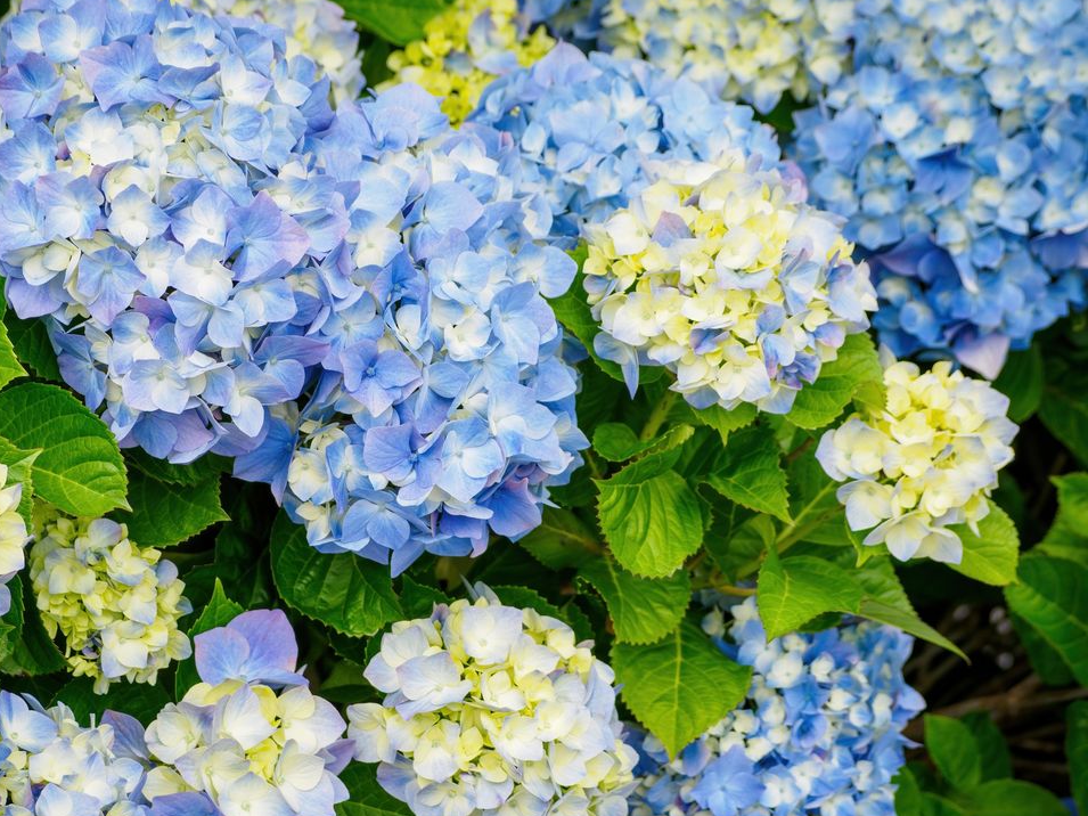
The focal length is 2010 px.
<question>dist the green leaf at x=62, y=447 to the cream hydrangea flower cluster at x=498, y=734 (inches)?</question>
<answer>7.9 inches</answer>
<question>dist the bright green new leaf at x=679, y=684 to the spot at x=205, y=731 (inches)?</question>
<answer>8.6 inches</answer>
<question>dist the spot at x=657, y=597 to the spot at x=763, y=391 (inches)?</question>
<answer>4.4 inches</answer>
<question>Estimate depth: the green leaf at x=62, y=447. I need it in inches.</question>
<answer>30.3 inches</answer>
<question>How far does the camera sit from the cream hydrangea flower cluster at x=498, y=734 (inches)?</question>
<answer>30.5 inches</answer>
